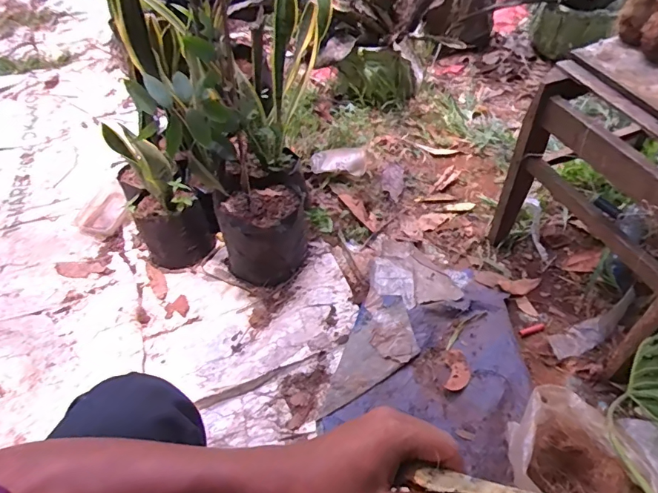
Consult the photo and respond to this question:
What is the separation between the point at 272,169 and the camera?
1.198 m

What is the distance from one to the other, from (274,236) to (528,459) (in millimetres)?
640

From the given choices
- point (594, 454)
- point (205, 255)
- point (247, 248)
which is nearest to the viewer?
point (594, 454)

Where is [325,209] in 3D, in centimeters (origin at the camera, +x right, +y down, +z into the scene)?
(-0.9, -10.2, 128.0)

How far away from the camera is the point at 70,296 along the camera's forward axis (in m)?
1.160

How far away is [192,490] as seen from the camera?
0.317 metres

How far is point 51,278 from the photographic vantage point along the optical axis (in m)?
1.203

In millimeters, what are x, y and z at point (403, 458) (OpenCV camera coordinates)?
(53, 151, 318)

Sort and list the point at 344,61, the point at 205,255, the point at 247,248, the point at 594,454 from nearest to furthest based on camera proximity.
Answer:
the point at 594,454 < the point at 247,248 < the point at 205,255 < the point at 344,61

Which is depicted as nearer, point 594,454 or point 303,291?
point 594,454

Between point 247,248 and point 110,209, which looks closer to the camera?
point 247,248

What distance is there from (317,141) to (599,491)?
3.727ft

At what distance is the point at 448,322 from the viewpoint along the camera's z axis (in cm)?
99.2

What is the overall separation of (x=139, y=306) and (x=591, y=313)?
1.038m

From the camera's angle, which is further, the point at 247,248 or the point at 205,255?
the point at 205,255

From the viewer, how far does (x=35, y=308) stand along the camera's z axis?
1.141 metres

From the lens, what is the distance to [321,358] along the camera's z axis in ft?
3.181

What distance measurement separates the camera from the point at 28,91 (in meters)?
2.101

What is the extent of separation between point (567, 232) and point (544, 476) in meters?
0.679

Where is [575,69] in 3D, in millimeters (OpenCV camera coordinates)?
(459, -330, 852)

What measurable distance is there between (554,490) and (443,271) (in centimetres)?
55.6

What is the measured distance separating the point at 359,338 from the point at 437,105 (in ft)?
3.243

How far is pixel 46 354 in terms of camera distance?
3.428 ft
